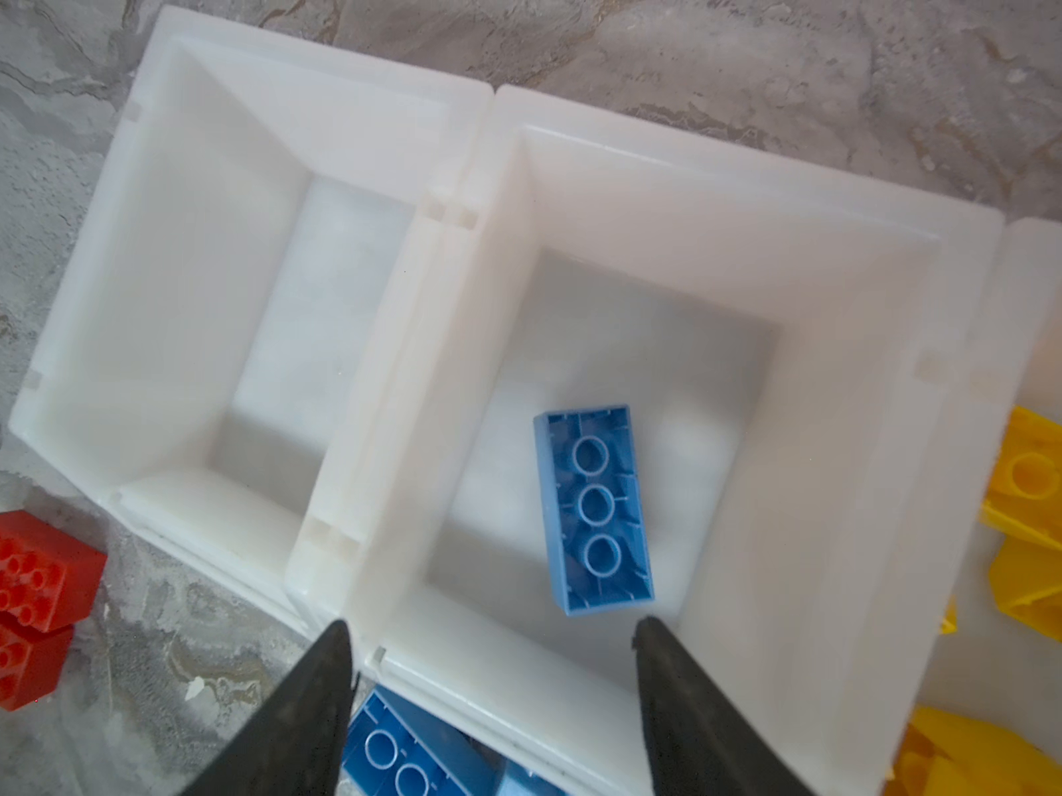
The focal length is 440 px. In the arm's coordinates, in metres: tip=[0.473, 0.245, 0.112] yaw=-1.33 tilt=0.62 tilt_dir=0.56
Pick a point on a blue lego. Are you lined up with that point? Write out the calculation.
Blue lego: pixel (592, 509)
Spot straight below the gripper: (536, 549)
Gap right in the image ≈ 0.022 m
Gap up in the image ≈ 0.019 m
Image right, in the arm's axes = (cos(yaw), sin(yaw)) = (cos(-1.33), sin(-1.33)) = (0.238, -0.971)
Image up, in the arm's axes = (-sin(yaw), cos(yaw)) = (0.971, 0.238)
Move = gap right · image right + gap up · image up = 0.022 · (0.238, -0.971) + 0.019 · (0.971, 0.238) = (0.024, -0.017) m
Goal = tip + move = (0.473, 0.245) + (0.024, -0.017) = (0.497, 0.228) m
Distance to move = √(0.024² + (-0.017)²) = 0.029 m
Lined up (within 0.02 m)? 0.029 ≥ 0.02, so no
